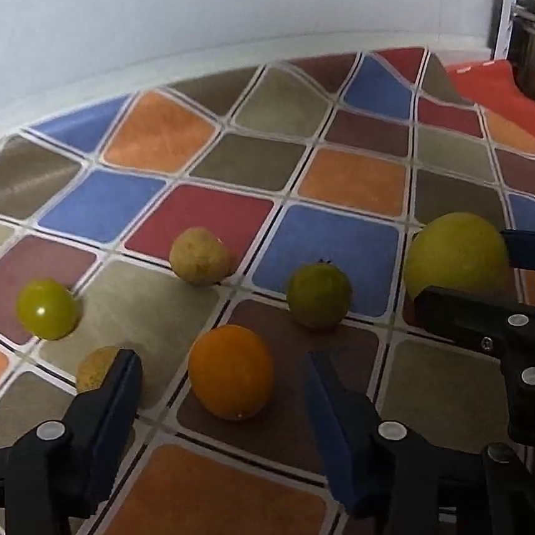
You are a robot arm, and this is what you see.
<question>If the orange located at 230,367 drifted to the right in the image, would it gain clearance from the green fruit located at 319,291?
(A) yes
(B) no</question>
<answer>(B)</answer>
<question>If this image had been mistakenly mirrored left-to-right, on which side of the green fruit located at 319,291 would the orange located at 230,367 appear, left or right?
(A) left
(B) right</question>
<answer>(B)</answer>
